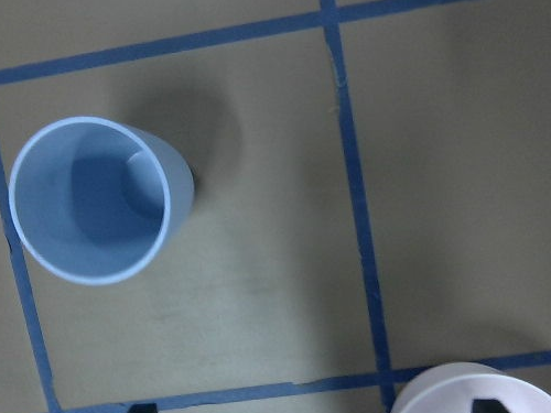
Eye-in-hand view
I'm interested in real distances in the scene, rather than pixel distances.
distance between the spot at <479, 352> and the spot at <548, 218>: 3.9 inches
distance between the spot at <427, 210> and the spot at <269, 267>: 4.3 inches
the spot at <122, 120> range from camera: 13.4 inches
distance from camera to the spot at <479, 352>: 13.4 inches
